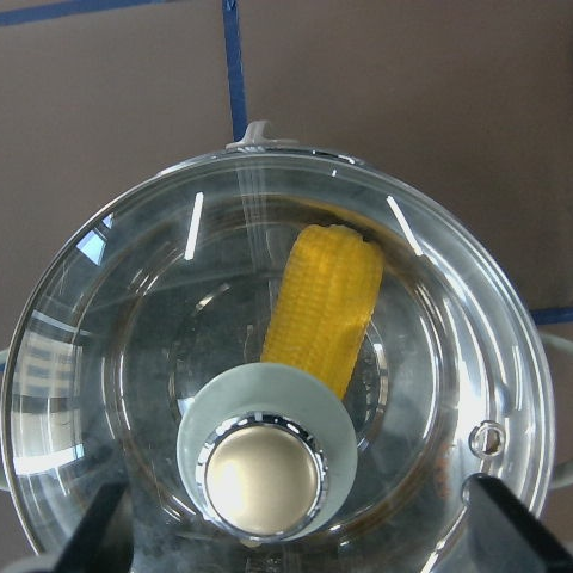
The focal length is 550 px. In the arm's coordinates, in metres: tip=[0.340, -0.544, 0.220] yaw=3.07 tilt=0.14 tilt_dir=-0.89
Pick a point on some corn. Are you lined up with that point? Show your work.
Corn: pixel (332, 273)
Spot straight below the gripper: (298, 466)
Error right in the image ≈ 0.015 m
Error up in the image ≈ 0.066 m
Image right, in the arm's axes = (cos(yaw), sin(yaw)) = (cos(3.07), sin(3.07)) = (-0.997, 0.072)
Image up, in the arm's axes = (-sin(yaw), cos(yaw)) = (-0.072, -0.997)
Move = error right × image right + error up × image up = 0.015 × (-0.997, 0.072) + 0.066 × (-0.072, -0.997) = (-0.020, -0.065) m
Target = tip + move = (0.340, -0.544) + (-0.020, -0.065) = (0.320, -0.609) m
Length of the move = √((-0.020)² + (-0.065)²) = 0.068 m
Lined up (within 0.02 m)? 0.068 ≥ 0.02, so no
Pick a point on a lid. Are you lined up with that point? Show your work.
Lid: pixel (158, 299)
Spot straight below the gripper: (298, 466)
Error right in the image ≈ -0.078 m
Error up in the image ≈ 0.055 m
Image right, in the arm's axes = (cos(yaw), sin(yaw)) = (cos(3.07), sin(3.07)) = (-0.997, 0.072)
Image up, in the arm's axes = (-sin(yaw), cos(yaw)) = (-0.072, -0.997)
Move = error right × image right + error up × image up = -0.078 × (-0.997, 0.072) + 0.055 × (-0.072, -0.997) = (0.074, -0.060) m
Target = tip + move = (0.340, -0.544) + (0.074, -0.060) = (0.414, -0.604) m
Length of the move = √(0.074² + (-0.060)²) = 0.095 m
Lined up (within 0.02 m)? 0.095 ≥ 0.02, so no
